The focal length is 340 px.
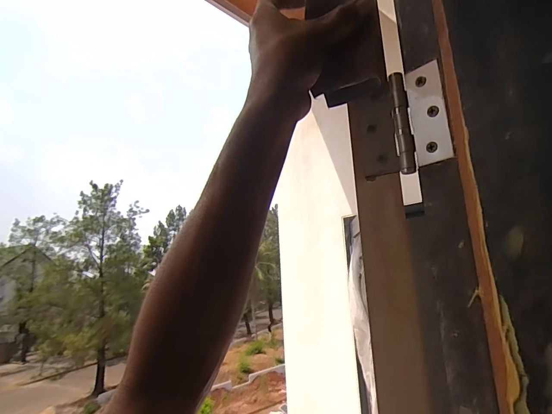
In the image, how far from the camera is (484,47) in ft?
0.71

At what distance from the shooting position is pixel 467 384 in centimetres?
21.8

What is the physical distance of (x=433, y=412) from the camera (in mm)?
228

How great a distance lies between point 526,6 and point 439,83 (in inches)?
2.44

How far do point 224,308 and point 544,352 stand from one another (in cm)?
20.0

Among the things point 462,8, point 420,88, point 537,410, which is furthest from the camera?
point 420,88

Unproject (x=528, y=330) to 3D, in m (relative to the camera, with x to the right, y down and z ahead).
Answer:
(0.137, 0.067, 0.187)

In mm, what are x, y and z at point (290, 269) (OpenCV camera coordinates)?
(115, 486, 2661)

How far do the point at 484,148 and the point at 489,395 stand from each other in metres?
0.15

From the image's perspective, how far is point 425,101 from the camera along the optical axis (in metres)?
0.25

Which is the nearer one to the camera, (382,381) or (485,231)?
(485,231)

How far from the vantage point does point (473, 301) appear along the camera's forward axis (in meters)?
0.22

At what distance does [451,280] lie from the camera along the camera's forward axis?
0.23 metres

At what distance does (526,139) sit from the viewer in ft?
0.63

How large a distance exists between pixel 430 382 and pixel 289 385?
8.746 feet

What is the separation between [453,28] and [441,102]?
0.157 feet

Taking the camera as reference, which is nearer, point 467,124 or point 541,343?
point 541,343

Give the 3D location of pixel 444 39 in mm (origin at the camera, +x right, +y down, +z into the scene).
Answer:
(117, -117, 239)

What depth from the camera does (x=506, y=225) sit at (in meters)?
0.20

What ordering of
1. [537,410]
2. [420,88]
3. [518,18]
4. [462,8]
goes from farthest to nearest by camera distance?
1. [420,88]
2. [462,8]
3. [518,18]
4. [537,410]

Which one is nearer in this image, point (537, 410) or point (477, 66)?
point (537, 410)

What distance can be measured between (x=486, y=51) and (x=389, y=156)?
3.50 inches

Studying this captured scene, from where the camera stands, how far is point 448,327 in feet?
0.75
